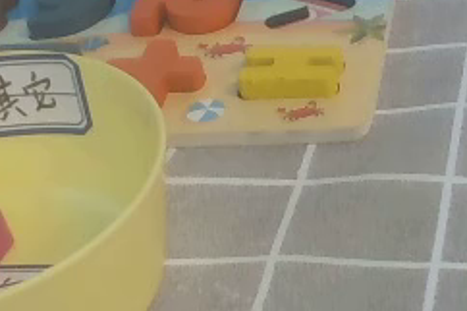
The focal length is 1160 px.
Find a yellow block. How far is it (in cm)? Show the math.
Location: (280, 72)
Endpoints: (240, 73), (340, 73)
Apparent size = 340 - 240 = 100 px
Physical size ≈ 3.5 cm
Distance from the camera = focal length × physical size / apparent size = 1160 × 3.5 / 100 = 40.6 cm
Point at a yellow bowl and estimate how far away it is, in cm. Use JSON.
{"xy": [80, 194], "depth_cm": 36.4}
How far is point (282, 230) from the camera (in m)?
0.353
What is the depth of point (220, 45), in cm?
42.8
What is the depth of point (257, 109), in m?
0.396
